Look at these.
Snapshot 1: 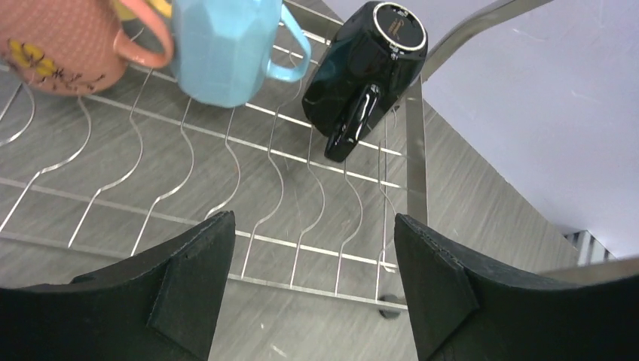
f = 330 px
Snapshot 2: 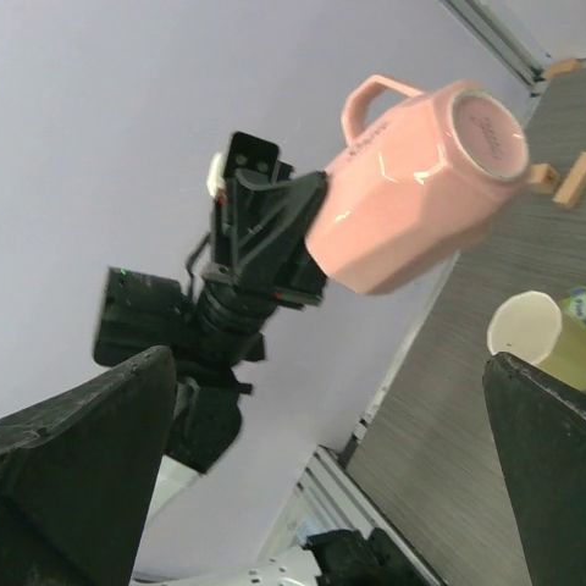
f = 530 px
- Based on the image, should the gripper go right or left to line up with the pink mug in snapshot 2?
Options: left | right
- right
